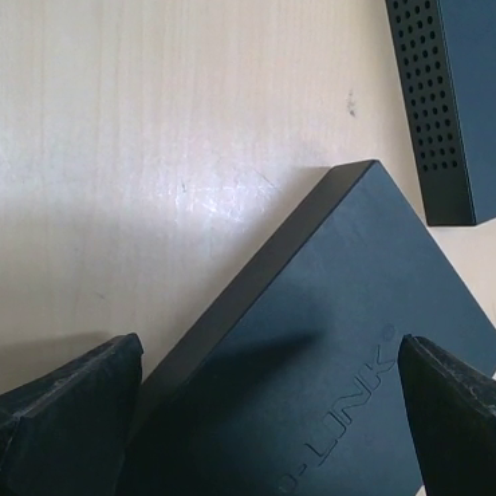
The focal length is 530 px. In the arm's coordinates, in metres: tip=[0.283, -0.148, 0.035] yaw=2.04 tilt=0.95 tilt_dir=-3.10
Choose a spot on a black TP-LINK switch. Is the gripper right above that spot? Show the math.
Black TP-LINK switch: at (314, 416)
Where the gripper would land: (270, 346)
Error right in the image: about 0.015 m
Error up in the image: about -0.022 m
Image right, in the arm's axes = (cos(yaw), sin(yaw)) = (cos(2.04), sin(2.04)) = (-0.452, 0.892)
Image up, in the arm's axes = (-sin(yaw), cos(yaw)) = (-0.892, -0.452)
Move = error right * image right + error up * image up = 0.015 * (-0.452, 0.892) + (-0.022) * (-0.892, -0.452) = (0.013, 0.023) m
Target = tip + move = (0.283, -0.148) + (0.013, 0.023) = (0.296, -0.125) m
Length of the move = sqrt(0.013^2 + 0.023^2) = 0.026 m
Lined up (within 0.02 m)? 0.026 >= 0.02, so no
